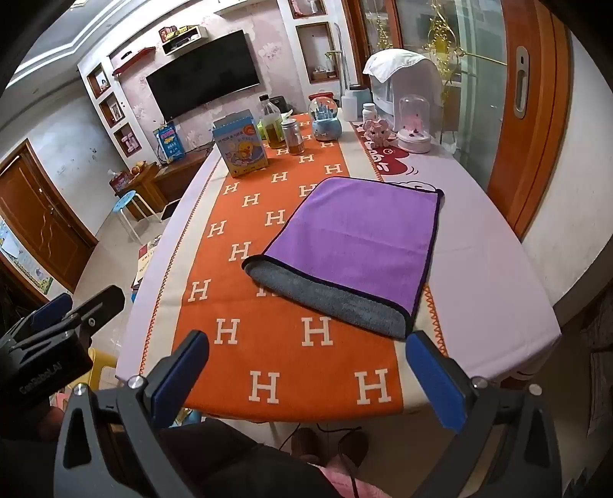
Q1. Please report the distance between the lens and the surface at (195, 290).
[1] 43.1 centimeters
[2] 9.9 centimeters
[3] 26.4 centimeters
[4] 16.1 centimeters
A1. 1

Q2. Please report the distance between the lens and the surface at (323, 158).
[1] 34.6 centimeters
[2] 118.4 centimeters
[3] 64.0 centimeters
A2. 3

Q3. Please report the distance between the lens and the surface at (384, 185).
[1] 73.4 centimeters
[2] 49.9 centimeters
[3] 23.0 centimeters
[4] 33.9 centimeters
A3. 2

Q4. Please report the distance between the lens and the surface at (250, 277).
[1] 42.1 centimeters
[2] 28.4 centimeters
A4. 1

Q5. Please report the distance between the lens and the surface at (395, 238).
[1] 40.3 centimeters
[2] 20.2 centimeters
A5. 1

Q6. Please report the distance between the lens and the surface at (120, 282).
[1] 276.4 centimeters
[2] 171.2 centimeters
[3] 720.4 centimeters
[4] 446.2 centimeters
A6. 2

